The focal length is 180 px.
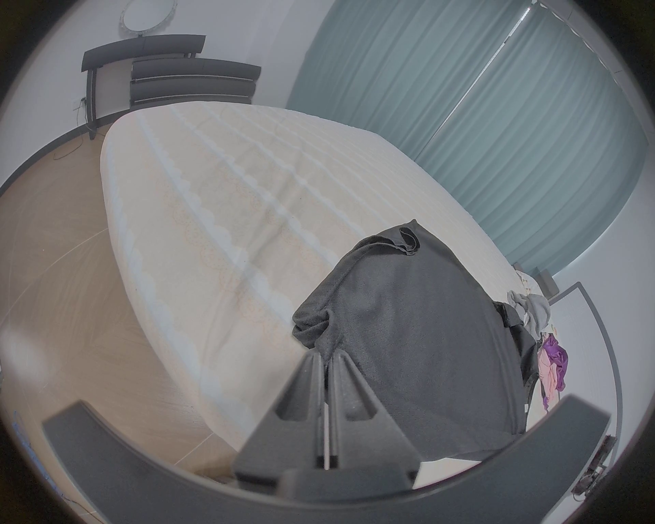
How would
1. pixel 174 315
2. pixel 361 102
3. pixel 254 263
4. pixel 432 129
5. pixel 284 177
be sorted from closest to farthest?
pixel 174 315
pixel 254 263
pixel 284 177
pixel 432 129
pixel 361 102

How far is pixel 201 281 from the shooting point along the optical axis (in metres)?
0.12

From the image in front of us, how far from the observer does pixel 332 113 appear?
1.47 metres

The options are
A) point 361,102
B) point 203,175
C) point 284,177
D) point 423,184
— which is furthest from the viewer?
point 361,102

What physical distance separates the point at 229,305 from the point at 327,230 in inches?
5.34

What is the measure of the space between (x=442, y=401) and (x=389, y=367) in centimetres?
8.3

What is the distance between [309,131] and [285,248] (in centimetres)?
43.0

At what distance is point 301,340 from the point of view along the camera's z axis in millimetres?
122

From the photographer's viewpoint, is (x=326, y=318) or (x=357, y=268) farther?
(x=357, y=268)

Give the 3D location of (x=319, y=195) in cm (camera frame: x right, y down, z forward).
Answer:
(-1.0, -9.6, 24.5)

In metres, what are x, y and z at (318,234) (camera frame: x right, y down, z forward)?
(-0.010, -0.032, 0.199)

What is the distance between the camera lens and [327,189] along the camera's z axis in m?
0.27

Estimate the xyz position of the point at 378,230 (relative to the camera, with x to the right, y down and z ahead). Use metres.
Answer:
(0.077, -0.048, 0.259)

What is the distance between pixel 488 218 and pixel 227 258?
1798mm

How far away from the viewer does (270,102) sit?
153.5cm

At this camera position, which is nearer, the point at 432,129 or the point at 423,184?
the point at 423,184

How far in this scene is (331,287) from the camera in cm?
14.8

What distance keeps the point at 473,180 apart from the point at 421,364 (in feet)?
5.35

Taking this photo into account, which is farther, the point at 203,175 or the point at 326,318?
the point at 203,175

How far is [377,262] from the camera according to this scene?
0.20m

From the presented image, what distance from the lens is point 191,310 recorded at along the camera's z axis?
0.10 meters

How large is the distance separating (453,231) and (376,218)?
1.190 ft

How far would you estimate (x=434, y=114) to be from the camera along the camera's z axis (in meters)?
1.01
